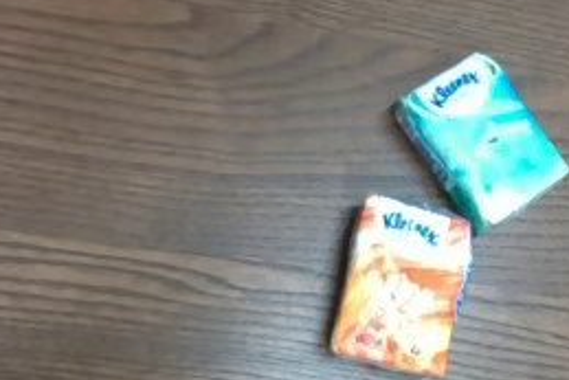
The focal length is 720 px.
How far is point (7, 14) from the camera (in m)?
0.32
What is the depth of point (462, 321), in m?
0.35
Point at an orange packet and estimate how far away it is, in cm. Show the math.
Position in the image: (409, 260)
Edges: (385, 365), (422, 209)
Apparent size = √((422 - 385)² + (365 - 209)²) = 160 px
Actual size ≈ 7.2 cm
Depth = focal length × actual size / apparent size = 720 × 7.2 / 160 = 32.4 cm
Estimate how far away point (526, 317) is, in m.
0.36
